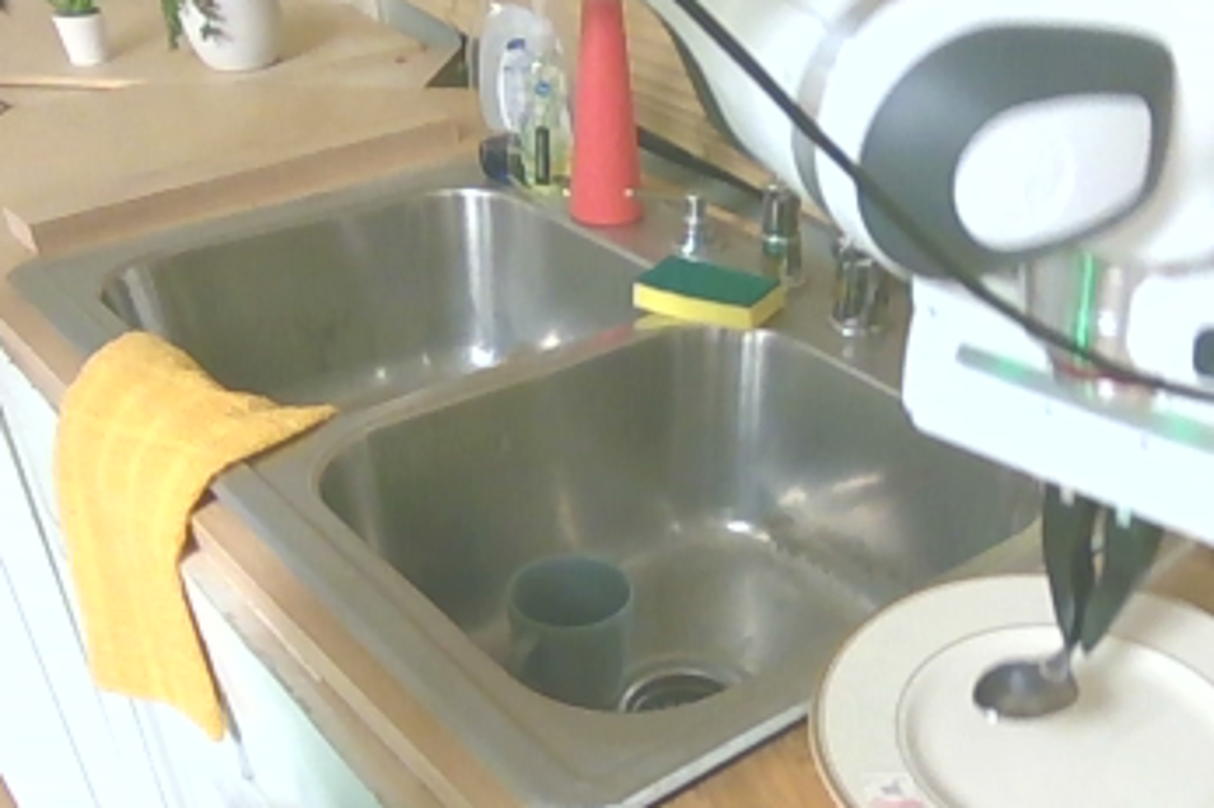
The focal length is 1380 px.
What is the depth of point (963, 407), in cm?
61.0
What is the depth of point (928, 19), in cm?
41.8
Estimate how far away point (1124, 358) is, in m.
0.510
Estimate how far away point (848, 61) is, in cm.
43.1
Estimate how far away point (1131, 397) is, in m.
0.536
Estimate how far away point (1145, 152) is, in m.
0.440
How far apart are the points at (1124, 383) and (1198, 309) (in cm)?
4.9
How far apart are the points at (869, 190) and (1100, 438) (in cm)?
18.5
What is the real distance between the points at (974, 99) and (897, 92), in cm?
2.3
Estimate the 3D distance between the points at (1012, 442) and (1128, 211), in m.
0.161
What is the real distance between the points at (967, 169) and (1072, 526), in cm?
22.7
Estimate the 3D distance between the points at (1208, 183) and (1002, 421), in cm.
14.8
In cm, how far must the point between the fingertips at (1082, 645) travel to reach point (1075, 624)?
2.4
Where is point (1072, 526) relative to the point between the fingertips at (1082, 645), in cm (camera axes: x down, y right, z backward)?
-5.4, -1.7, 5.0
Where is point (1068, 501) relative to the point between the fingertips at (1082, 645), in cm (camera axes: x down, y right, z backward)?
-6.5, -2.0, 5.6
